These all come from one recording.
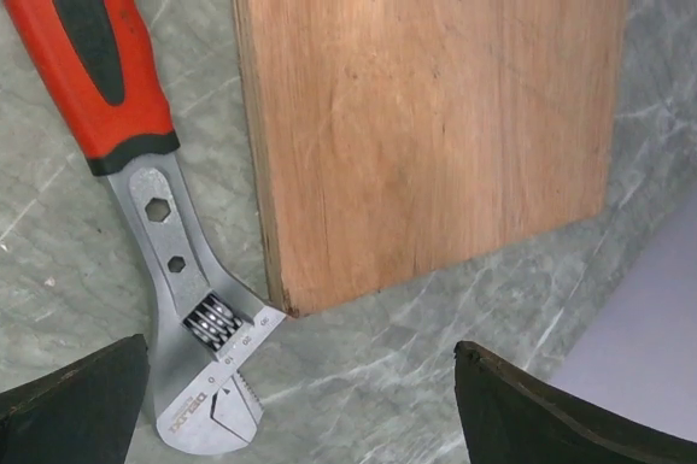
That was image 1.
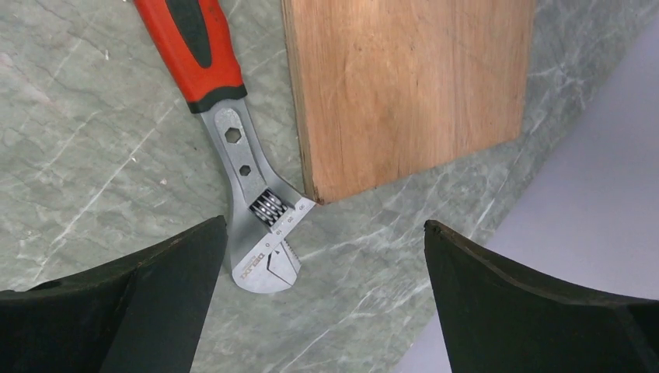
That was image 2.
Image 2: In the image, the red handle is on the left.
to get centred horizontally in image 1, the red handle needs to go right.
